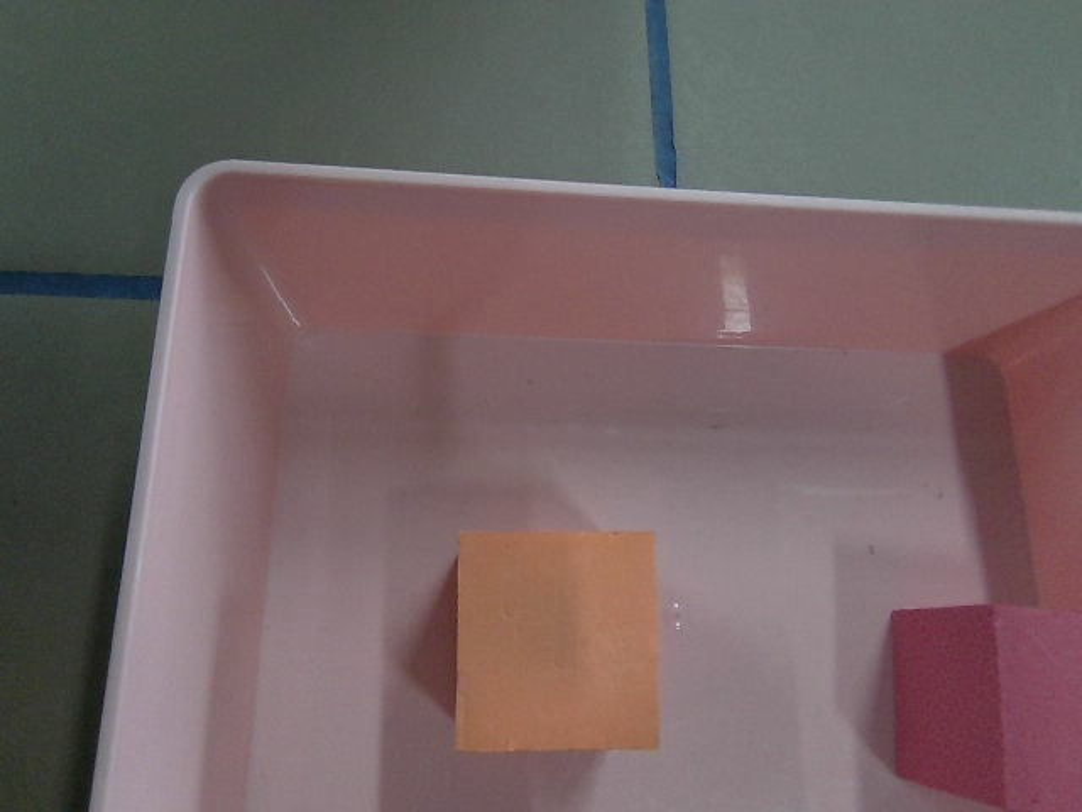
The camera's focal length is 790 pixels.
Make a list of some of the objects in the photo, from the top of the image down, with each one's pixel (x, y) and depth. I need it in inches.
1. pink plastic bin: [827, 418], 13.0 in
2. orange cube: [558, 630], 9.3 in
3. dark pink cube: [989, 697], 9.9 in

